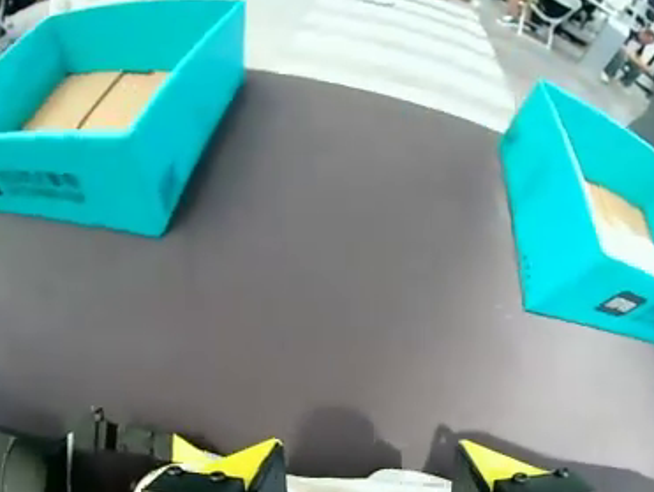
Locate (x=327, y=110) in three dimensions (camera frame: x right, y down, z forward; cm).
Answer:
(-0.4, -19.6, 51.0)

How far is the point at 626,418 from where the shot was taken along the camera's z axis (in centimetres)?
32.3

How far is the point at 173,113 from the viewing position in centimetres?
31.9

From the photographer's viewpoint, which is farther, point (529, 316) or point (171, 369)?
point (529, 316)

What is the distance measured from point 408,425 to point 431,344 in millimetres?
85

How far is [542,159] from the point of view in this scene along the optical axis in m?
0.40

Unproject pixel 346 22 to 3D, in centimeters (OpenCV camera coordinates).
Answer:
(8.9, -166.7, 238.7)

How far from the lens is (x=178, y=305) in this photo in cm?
33.3

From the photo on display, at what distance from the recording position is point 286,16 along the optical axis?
2.32 metres

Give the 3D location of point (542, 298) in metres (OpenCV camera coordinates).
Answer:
(0.235, 0.052, 0.356)

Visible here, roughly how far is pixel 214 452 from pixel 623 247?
0.50 meters

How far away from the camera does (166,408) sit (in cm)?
28.1

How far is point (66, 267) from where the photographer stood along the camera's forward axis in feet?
1.10

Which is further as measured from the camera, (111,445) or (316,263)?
(316,263)

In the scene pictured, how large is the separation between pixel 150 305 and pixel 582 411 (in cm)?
48.7

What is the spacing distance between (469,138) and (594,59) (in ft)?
14.14

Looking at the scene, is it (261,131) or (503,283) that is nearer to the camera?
(503,283)

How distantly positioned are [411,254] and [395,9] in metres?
3.15

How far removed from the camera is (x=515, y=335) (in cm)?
36.4

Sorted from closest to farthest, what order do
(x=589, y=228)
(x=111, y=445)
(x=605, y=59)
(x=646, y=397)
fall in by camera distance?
(x=111, y=445) < (x=589, y=228) < (x=646, y=397) < (x=605, y=59)

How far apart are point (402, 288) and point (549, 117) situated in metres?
0.29

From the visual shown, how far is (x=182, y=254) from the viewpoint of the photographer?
1.185 ft

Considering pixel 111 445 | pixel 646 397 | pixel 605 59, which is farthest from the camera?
pixel 605 59
